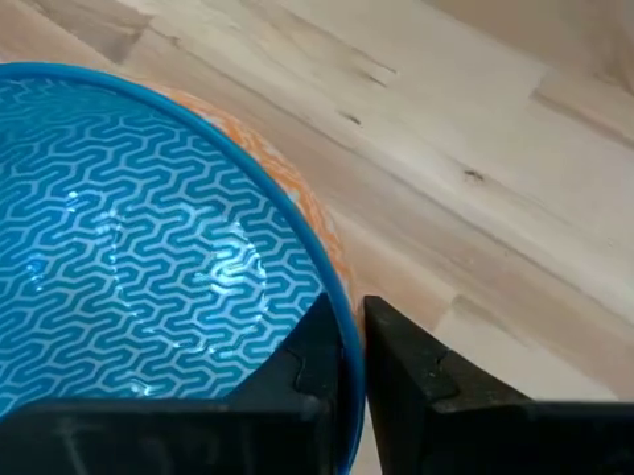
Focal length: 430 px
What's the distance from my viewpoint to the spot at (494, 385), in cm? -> 6.3 centimetres
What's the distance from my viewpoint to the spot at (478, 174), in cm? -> 24.0 centimetres
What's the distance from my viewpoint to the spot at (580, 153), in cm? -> 23.2 centimetres
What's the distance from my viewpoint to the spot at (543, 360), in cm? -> 22.3 centimetres
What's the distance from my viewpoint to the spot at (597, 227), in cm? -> 22.6 centimetres
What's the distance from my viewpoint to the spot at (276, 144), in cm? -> 26.4 centimetres
